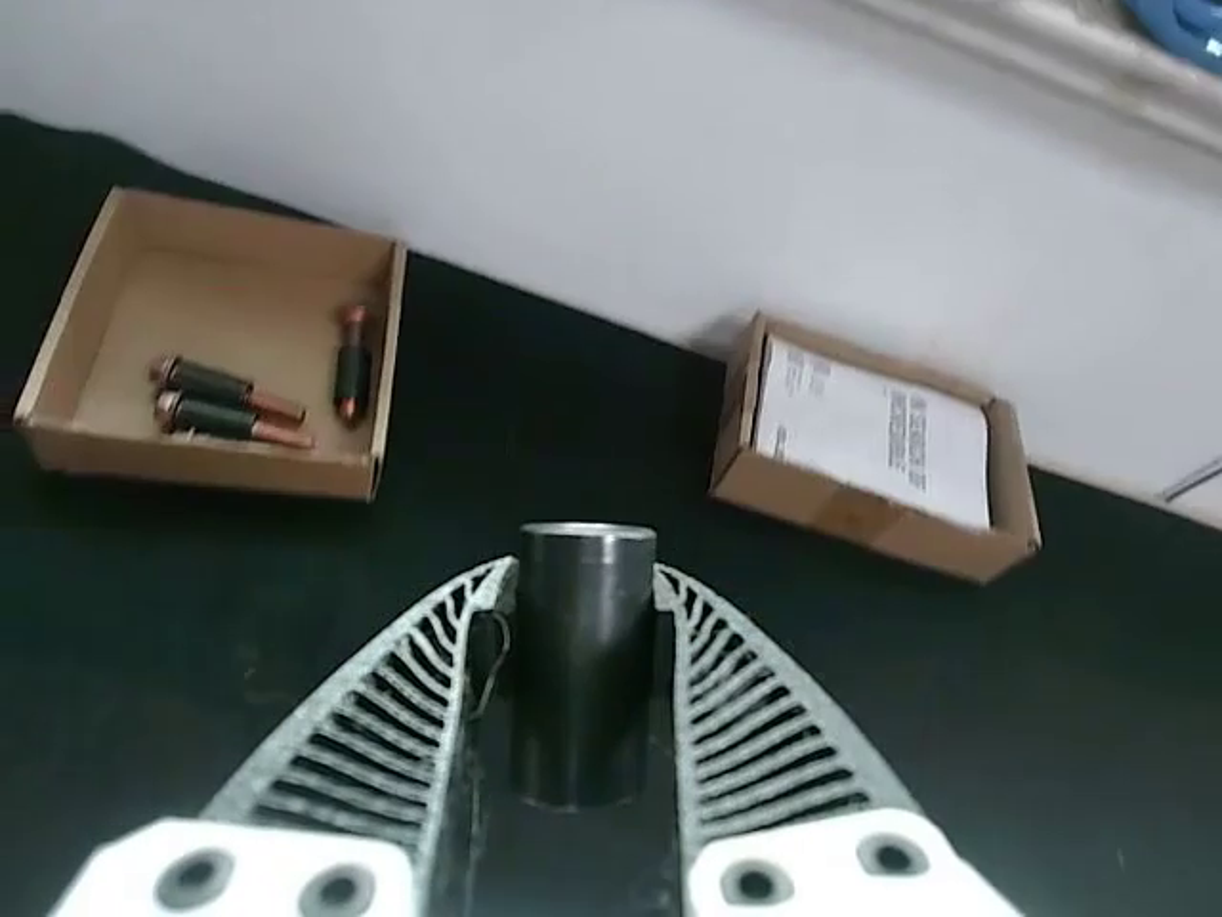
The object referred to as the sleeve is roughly 39 mm long.
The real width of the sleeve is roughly 20 mm.
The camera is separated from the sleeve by 119 mm.
